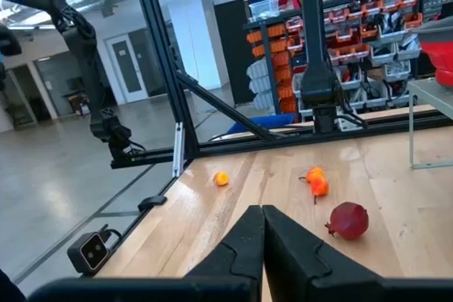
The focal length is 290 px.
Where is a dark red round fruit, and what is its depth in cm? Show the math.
Location: (349, 219)
Opposite edges: (343, 237), (354, 203)
Span in pixels = √((354 - 343)² + (237 - 203)²) = 36 px
Real span ≈ 4.7 cm
Distance = focal length × real span / span in pixels = 290 × 4.7 / 36 = 37.9 cm
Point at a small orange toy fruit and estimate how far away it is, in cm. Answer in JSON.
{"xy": [221, 177], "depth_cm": 63.7}
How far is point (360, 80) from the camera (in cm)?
225.6
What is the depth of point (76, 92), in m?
5.324
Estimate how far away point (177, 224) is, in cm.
53.9
